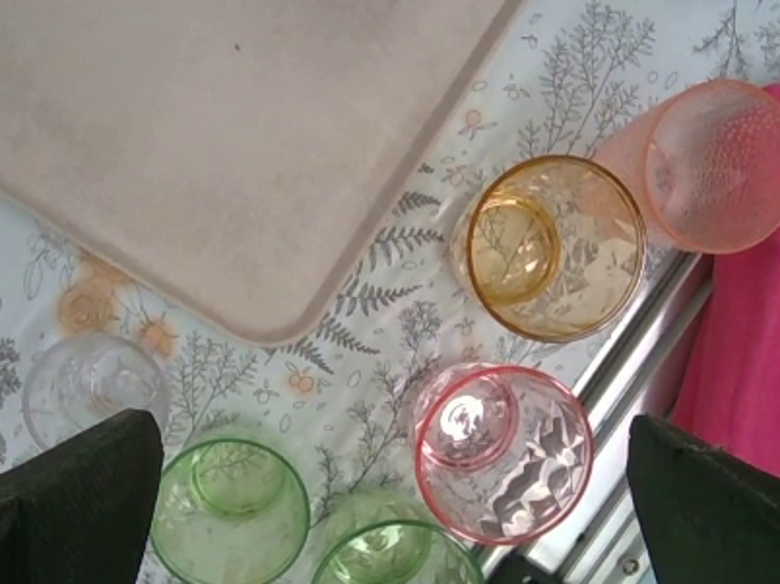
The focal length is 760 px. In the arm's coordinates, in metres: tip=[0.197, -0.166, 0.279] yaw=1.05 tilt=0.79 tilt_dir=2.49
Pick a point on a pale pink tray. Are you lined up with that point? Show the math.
Pale pink tray: at (204, 64)
Where the gripper would land, going straight down: (335, 324)
Offset right in the image ≈ -0.067 m
Offset up in the image ≈ 0.137 m
Image right, in the arm's axes = (cos(yaw), sin(yaw)) = (cos(1.05), sin(1.05)) = (0.498, 0.867)
Image up, in the arm's axes = (-sin(yaw), cos(yaw)) = (-0.867, 0.498)
Move = offset right × image right + offset up × image up = -0.067 × (0.498, 0.867) + 0.137 × (-0.867, 0.498) = (-0.152, 0.010) m
Goal = tip + move = (0.197, -0.166) + (-0.152, 0.010) = (0.045, -0.156) m
Length of the move = √((-0.152)² + 0.010²) = 0.152 m
Lined up (within 0.02 m)? 0.152 ≥ 0.02, so no
